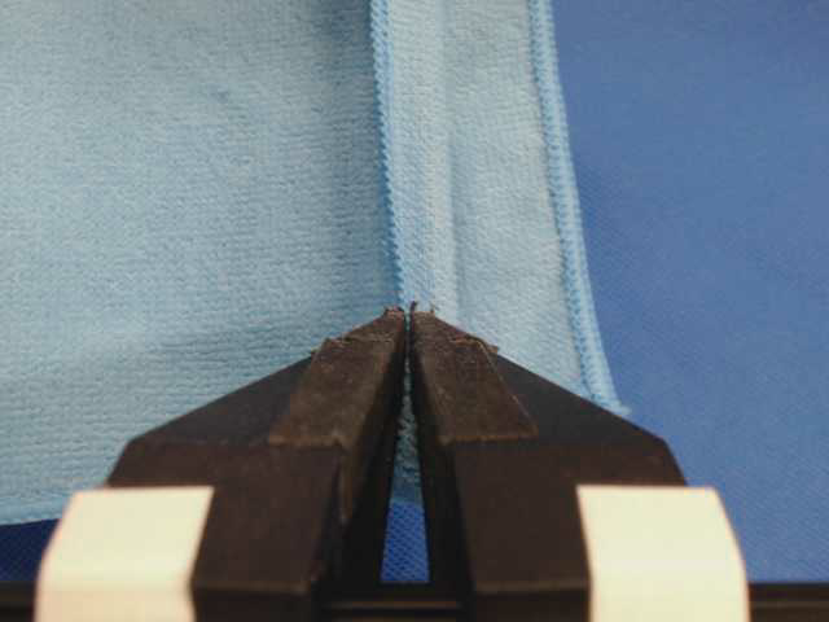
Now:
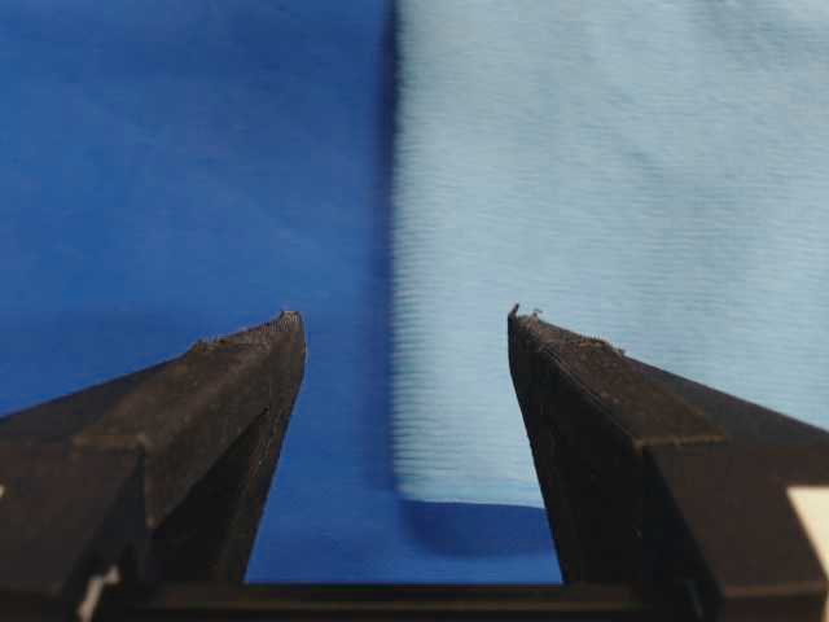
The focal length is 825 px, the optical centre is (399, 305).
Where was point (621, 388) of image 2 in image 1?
on the gripper
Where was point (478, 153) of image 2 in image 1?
[37, 113]
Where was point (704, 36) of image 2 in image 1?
out of view
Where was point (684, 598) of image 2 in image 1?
on the gripper
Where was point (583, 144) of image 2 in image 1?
[156, 90]
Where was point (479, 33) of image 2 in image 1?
out of view
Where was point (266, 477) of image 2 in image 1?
on the gripper
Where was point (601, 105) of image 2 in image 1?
[175, 44]
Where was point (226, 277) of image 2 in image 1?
out of view
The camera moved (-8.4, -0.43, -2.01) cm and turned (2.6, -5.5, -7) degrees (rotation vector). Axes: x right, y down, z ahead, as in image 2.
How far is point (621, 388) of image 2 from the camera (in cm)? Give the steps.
In image 1: it moves with the camera, so can't triangulate
Depth ~ 11.4 cm
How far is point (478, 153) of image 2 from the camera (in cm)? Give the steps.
In image 1: (37, 113)
Lens distortion: small
With the camera's turn undone = (37, 113) rotated by (-2.6, 5.5, 7) degrees = (153, 122)
Parallax in x = 153 - 478 = -325 px
Pixels from centre = 153 - 399 = -246 px
Depth = (focal length * move right - pixels from centre * move ahead) / parallax = (825 * (-8.4) - (-246) * (-2.01)) / (-325) = (-6930 - 494.46) / (-325) = -7424.46 / (-325) = 22.8 cm
